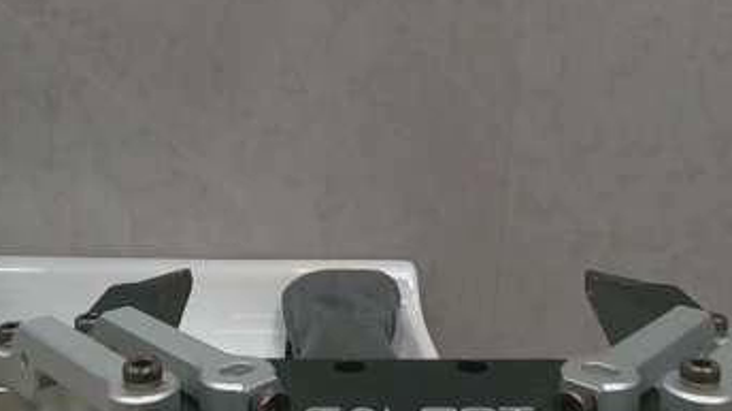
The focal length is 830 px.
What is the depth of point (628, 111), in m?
0.707
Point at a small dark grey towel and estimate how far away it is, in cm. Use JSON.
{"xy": [339, 311], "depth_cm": 60.9}
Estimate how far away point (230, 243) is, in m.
0.685
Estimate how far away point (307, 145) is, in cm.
67.8
